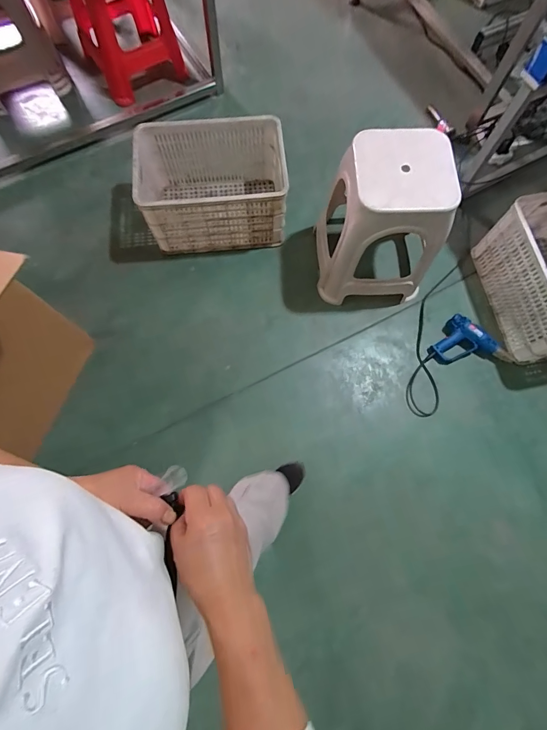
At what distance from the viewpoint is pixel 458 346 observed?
1361 mm

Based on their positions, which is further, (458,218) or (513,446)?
(458,218)

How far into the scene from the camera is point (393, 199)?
1.004m

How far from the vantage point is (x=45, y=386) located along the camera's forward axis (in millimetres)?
997

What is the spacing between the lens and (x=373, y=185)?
1.012 m

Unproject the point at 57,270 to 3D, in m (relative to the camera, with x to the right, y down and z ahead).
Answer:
(-0.850, -0.371, 1.417)

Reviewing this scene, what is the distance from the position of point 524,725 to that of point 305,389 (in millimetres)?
1249

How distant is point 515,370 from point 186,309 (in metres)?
1.278

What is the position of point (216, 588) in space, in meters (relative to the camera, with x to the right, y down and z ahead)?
(-0.048, 0.189, 0.304)

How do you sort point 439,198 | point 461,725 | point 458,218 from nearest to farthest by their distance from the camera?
1. point 439,198
2. point 461,725
3. point 458,218

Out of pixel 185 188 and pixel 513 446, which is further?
pixel 185 188

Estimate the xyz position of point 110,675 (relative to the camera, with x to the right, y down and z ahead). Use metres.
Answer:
(-0.090, 0.172, 0.199)

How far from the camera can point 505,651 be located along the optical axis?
1.245 m

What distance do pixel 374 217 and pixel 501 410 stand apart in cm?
82.1

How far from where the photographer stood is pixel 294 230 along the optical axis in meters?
1.496

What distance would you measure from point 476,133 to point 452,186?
0.953 meters

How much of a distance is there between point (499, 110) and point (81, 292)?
1.944 meters

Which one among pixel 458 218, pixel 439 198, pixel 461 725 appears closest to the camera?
pixel 439 198

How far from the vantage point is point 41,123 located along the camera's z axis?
1.663 metres

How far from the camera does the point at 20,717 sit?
0.161 meters

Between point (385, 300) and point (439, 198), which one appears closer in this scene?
point (439, 198)

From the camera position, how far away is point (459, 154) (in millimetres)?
1649

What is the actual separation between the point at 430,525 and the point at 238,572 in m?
1.112
